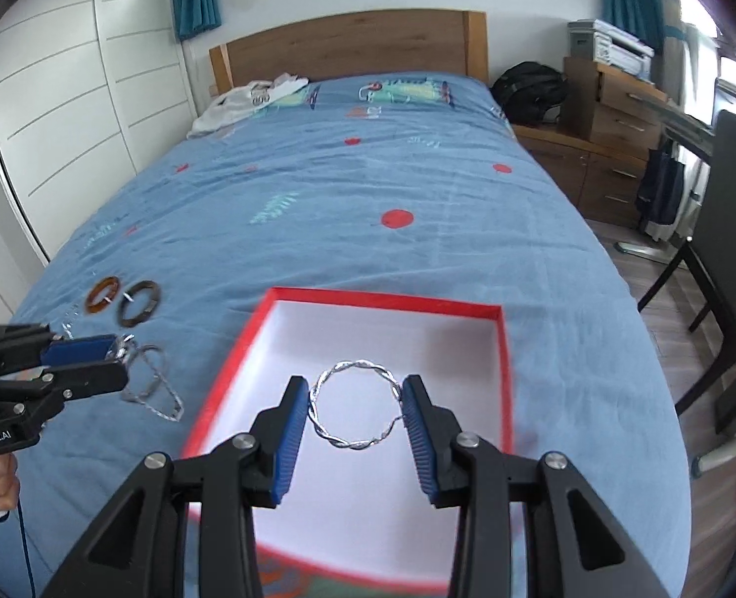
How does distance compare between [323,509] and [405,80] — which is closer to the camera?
[323,509]

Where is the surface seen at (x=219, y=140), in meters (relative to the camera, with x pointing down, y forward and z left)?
(-0.578, 0.897, 0.531)

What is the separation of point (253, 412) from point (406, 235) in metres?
0.265

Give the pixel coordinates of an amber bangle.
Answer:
(102, 295)

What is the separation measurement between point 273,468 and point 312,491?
5.47 inches

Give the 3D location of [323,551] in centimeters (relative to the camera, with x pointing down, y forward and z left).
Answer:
(16.3, 14.4, 2.6)

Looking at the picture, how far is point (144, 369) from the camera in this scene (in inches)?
9.83

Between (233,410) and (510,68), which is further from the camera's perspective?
(510,68)

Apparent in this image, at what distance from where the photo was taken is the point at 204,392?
0.231 meters

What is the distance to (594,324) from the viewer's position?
247mm

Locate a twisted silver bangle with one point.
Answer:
(354, 404)

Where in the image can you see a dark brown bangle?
(140, 303)

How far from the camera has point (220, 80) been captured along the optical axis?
1334 mm

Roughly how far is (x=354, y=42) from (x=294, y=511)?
5.797ft

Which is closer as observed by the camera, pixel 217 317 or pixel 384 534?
pixel 384 534

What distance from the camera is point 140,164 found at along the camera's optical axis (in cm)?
119.0

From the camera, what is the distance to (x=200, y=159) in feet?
2.503

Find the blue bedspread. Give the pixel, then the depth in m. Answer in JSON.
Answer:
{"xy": [309, 188], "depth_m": 0.493}

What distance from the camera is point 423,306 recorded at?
24.7cm

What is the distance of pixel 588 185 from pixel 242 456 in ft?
5.510

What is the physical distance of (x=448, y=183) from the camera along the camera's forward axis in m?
0.472
